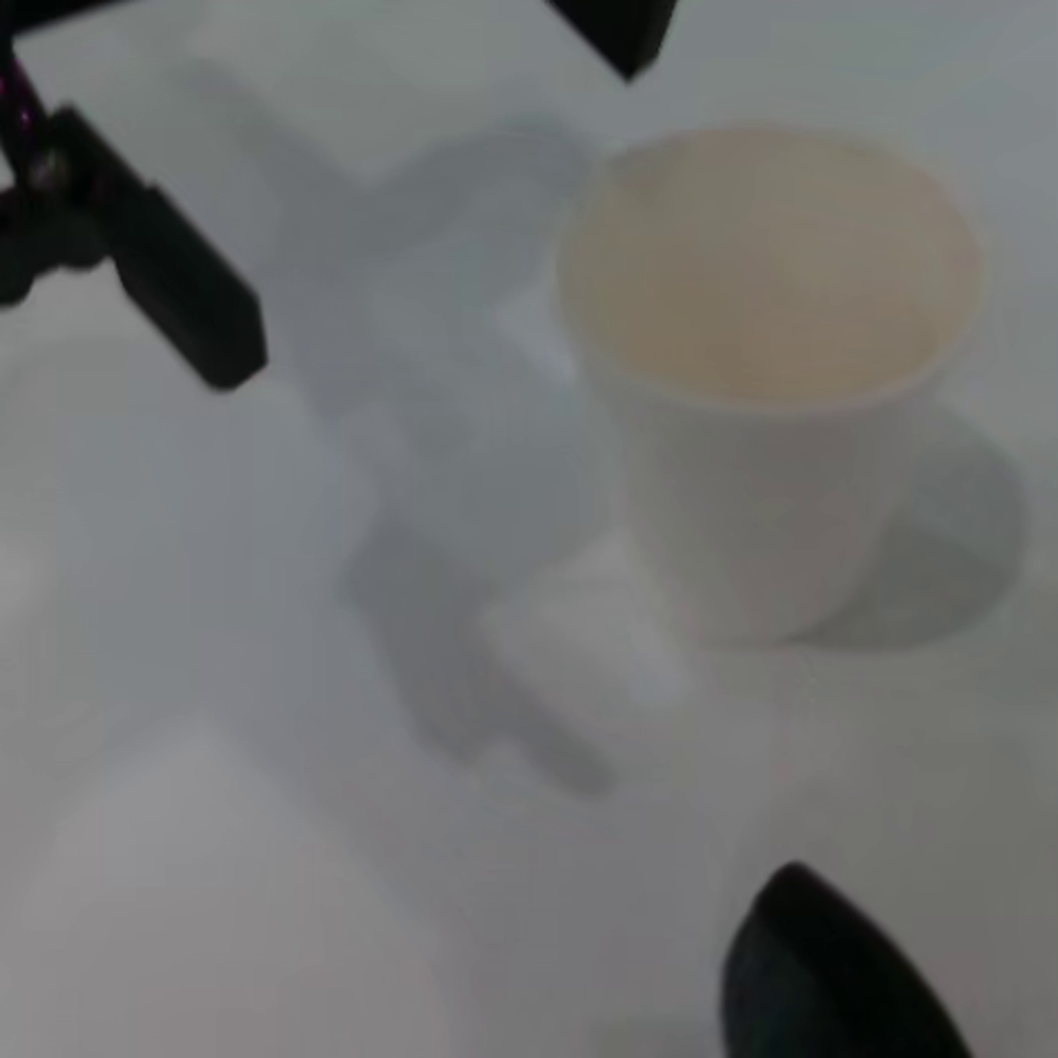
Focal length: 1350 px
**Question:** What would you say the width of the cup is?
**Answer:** 0.065 metres, roughly.

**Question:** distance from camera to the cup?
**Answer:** It's roughly 0.266 metres from the lens.

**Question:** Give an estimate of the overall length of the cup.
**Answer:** I'd guess 0.095 metres.

